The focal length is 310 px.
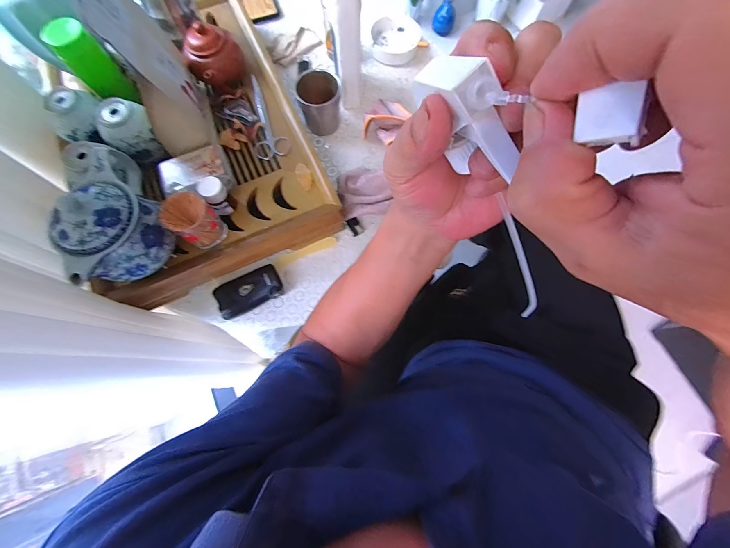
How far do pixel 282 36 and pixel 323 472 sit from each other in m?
0.694

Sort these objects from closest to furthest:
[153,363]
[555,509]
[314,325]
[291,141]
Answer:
[555,509], [314,325], [153,363], [291,141]

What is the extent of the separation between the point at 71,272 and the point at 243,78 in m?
0.360

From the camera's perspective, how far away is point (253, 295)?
1.383ft

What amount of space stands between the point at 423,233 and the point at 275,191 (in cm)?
26.5

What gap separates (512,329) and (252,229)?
17.54 inches

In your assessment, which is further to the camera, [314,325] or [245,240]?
[245,240]

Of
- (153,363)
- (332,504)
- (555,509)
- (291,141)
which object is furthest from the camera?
(291,141)

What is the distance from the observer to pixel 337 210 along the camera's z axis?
0.415 m

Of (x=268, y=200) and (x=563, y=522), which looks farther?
(x=268, y=200)

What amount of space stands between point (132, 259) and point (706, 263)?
43.6 centimetres

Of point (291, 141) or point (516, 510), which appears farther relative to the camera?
point (291, 141)

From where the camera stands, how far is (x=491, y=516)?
19.6 cm

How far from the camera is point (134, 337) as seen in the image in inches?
14.33

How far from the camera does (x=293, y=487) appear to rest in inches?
7.08

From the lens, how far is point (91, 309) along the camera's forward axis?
1.023ft

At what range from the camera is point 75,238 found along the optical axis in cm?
30.7

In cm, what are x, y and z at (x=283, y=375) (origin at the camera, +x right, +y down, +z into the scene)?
(-7.7, 9.6, 29.4)

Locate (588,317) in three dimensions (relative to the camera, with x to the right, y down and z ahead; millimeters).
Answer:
(332, 64, 460)

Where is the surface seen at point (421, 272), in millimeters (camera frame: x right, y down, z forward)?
(50, -1, 270)

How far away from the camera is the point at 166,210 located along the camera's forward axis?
1.117 ft

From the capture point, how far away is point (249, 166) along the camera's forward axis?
1.449ft

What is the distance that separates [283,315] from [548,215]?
39.0 cm
